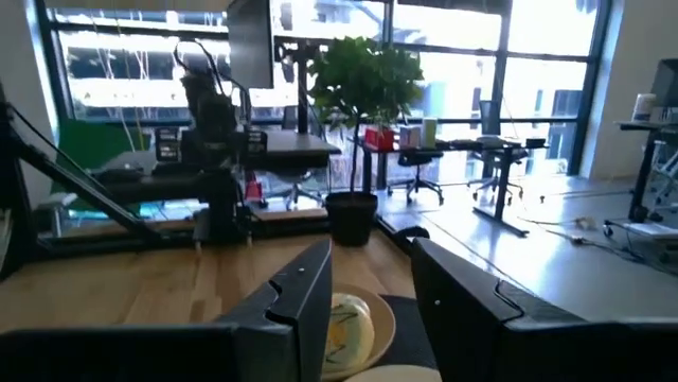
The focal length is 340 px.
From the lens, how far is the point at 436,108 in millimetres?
3951

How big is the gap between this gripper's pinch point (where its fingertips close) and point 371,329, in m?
0.32

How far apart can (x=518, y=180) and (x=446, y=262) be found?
474.3 centimetres

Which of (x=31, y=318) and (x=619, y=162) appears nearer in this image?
(x=31, y=318)

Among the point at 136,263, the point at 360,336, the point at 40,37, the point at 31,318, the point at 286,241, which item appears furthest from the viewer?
the point at 40,37

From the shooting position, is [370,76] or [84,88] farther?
[84,88]

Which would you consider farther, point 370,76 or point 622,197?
point 622,197

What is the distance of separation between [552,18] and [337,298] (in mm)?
4930

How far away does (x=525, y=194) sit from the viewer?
3974 mm

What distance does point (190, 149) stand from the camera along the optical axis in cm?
55.2

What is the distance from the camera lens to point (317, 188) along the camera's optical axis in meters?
3.49

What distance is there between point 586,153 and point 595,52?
1.28 metres

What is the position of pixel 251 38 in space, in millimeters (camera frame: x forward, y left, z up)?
(1204, 332, 537)

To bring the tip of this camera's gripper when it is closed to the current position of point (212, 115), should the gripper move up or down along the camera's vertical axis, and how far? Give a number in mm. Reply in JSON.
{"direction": "up", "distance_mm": 149}

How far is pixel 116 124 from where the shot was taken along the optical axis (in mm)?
2859

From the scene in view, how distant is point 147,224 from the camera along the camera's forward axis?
2.407 ft

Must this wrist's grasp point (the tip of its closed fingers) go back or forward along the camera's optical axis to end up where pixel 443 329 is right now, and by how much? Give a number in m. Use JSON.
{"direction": "back", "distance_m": 0.028}

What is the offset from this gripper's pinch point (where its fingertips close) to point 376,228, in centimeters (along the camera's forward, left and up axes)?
(75.0, -6.6, -7.4)

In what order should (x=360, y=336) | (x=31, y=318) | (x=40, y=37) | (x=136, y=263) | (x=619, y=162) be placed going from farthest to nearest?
(x=619, y=162), (x=40, y=37), (x=136, y=263), (x=31, y=318), (x=360, y=336)

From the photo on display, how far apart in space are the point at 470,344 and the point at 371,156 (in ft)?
8.79

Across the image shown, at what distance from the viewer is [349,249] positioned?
0.74 m

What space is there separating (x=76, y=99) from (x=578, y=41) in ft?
18.09

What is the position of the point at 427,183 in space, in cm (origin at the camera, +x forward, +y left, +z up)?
(382.6, -90.8, 9.3)

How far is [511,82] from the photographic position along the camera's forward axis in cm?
414.2

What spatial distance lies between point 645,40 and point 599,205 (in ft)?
7.24

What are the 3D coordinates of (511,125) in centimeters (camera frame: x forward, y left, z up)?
(427.5, -206.5, 82.0)

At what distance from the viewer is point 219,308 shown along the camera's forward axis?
533 mm
